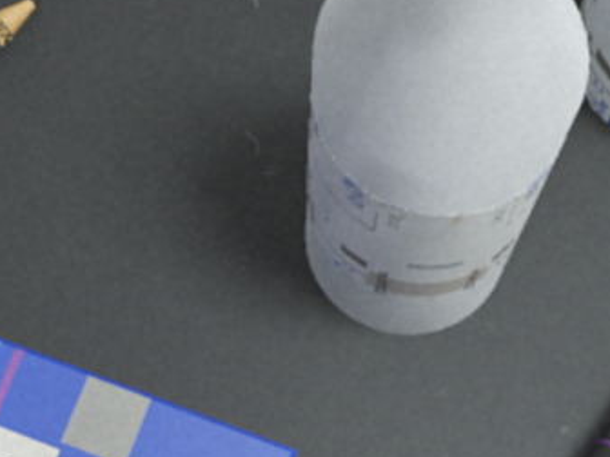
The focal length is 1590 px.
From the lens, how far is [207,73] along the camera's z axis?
1.623 ft

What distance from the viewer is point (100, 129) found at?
48.9 cm

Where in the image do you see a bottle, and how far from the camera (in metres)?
(452,49), 0.307 metres

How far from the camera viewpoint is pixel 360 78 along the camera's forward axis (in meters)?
0.328

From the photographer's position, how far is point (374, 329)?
0.471 m

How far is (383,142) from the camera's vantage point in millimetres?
335

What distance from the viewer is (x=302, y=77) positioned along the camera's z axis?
49.5 cm

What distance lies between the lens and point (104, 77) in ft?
1.621
